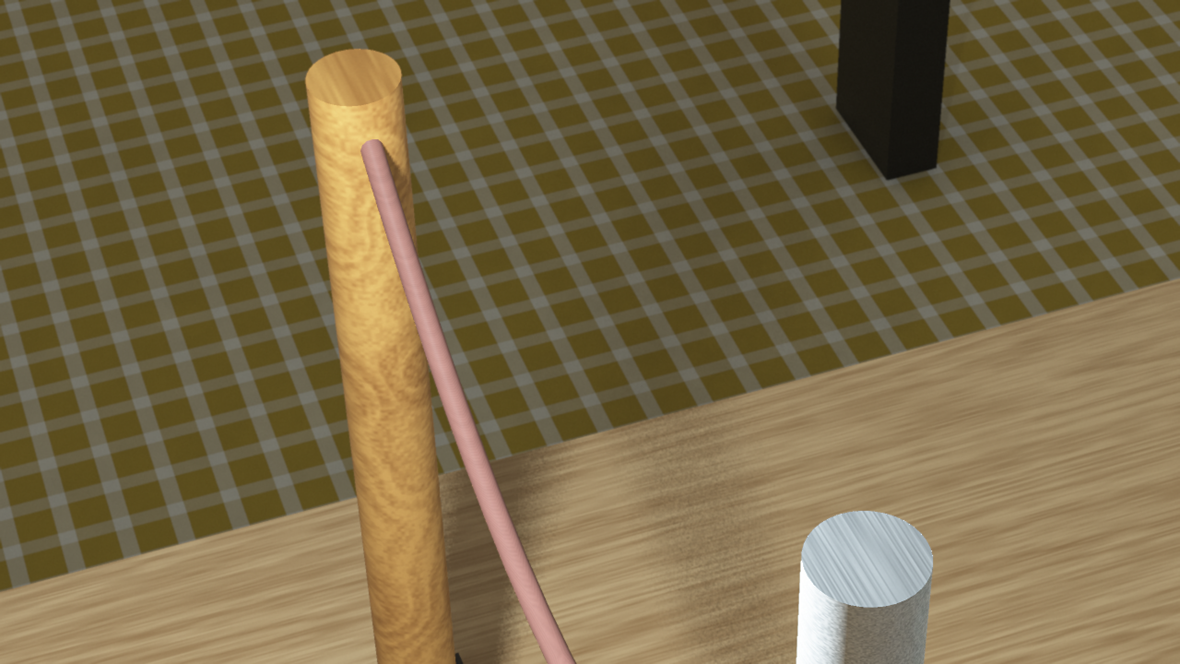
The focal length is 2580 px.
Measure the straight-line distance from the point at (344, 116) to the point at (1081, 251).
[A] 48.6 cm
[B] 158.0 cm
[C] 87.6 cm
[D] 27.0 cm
[B] 158.0 cm
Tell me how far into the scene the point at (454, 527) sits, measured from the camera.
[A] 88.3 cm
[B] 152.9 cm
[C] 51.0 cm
[A] 88.3 cm
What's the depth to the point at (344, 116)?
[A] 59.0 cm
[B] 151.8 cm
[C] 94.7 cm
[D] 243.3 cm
[A] 59.0 cm
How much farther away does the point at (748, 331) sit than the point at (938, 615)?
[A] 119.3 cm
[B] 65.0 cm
[A] 119.3 cm
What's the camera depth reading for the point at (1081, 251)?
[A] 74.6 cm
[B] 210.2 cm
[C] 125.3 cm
[B] 210.2 cm
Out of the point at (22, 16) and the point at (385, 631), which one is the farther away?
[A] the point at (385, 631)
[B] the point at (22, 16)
[B] the point at (22, 16)
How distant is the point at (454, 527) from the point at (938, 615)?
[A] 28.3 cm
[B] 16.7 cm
[B] 16.7 cm
